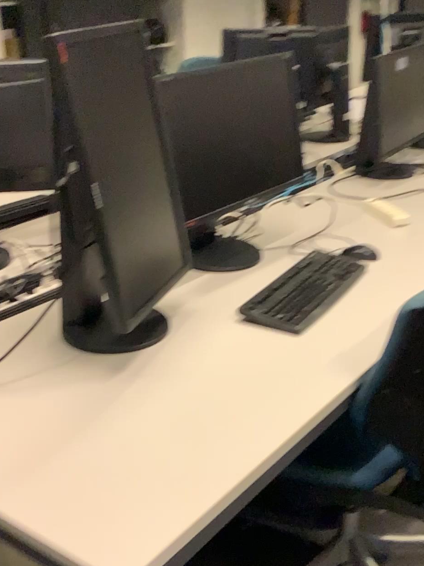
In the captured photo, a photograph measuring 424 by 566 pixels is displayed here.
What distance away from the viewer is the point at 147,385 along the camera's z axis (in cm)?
145

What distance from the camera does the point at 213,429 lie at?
4.26ft

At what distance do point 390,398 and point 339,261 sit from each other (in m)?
0.67

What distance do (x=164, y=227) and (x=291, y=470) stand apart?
648mm

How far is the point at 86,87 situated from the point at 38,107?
71 centimetres

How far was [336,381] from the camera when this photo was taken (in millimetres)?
1455

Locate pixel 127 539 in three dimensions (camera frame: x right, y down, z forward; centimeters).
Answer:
(-12, 37, 104)

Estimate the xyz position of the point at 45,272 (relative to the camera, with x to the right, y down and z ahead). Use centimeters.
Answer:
(-46, -3, 203)

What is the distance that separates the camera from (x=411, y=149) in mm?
3297

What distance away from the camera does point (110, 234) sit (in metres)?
1.48

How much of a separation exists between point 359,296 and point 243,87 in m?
0.65

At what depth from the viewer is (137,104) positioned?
162cm

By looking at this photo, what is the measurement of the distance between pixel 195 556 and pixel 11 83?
1.36m

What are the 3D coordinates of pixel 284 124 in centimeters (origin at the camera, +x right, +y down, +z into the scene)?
(21, -45, 209)

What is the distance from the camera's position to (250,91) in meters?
2.00

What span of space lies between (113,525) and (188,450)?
8.5 inches

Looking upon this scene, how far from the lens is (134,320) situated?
1.63 m

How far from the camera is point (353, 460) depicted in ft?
5.54
